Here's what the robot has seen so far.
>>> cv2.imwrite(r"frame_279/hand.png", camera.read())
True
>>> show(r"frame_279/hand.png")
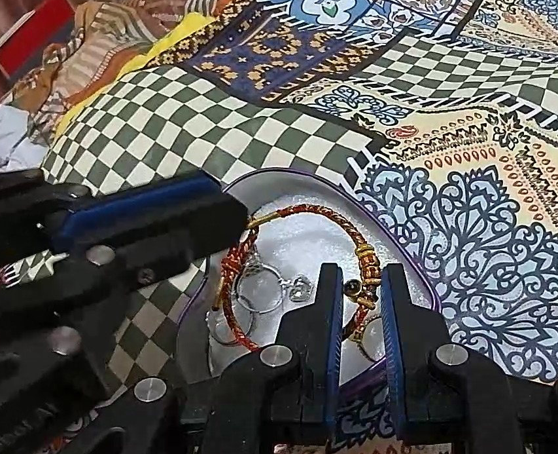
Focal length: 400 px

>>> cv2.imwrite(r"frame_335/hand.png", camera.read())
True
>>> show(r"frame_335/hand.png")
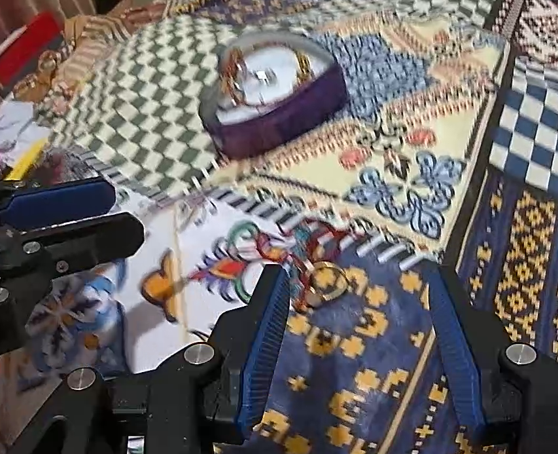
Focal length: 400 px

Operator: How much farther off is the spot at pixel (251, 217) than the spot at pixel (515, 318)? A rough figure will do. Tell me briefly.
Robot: Roughly 0.05 meters.
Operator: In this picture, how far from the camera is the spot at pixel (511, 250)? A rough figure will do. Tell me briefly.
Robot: 0.18 meters, roughly.
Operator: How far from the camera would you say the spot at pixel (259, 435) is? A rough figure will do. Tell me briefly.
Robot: Roughly 0.14 meters.
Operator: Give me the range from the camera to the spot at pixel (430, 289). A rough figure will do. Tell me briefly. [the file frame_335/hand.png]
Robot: Roughly 0.11 meters.
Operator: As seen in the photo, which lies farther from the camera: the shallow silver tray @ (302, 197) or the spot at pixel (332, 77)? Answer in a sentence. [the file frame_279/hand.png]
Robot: The spot at pixel (332, 77), it's more distant.
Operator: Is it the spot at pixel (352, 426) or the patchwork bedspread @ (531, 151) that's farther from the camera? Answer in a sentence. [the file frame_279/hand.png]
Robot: The patchwork bedspread @ (531, 151), it's more distant.
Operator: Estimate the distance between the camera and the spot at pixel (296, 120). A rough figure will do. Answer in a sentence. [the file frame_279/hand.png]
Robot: That's 0.21 meters.
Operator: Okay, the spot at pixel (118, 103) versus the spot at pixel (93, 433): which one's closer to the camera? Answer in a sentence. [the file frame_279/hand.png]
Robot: Pretty sure it's the spot at pixel (93, 433).
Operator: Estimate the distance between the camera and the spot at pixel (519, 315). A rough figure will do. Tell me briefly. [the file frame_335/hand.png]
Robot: Approximately 0.16 meters.
